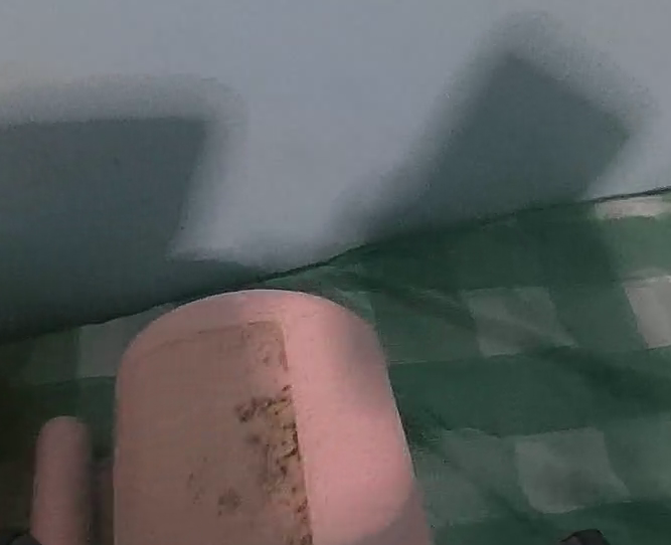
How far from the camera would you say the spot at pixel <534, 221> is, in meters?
0.22
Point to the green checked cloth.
<650, 379>
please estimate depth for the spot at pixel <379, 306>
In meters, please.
0.20
